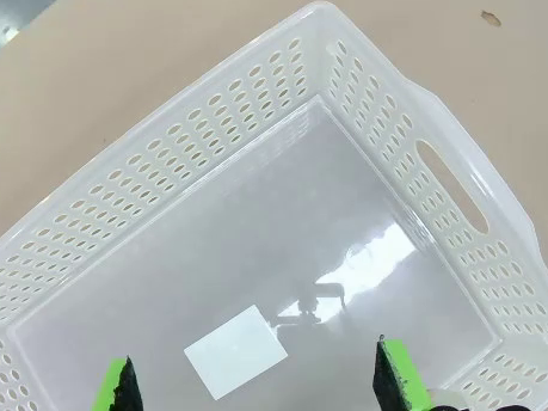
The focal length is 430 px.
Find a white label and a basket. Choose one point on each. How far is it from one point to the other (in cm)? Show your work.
White label: pixel (236, 351), depth: about 23.9 cm
Basket: pixel (158, 161), depth: about 21.4 cm
Gap in the image plane: about 11.1 cm
Depth gap = 23.9 - 21.4 = 2.5 cm
Total distance = sqrt(gap in the image plane^2 + depth gap^2) = sqrt(11.1^2 + 2.5^2) = 11.4 cm
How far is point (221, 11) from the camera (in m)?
0.268
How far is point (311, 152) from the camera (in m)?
0.247
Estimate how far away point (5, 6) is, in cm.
135.4
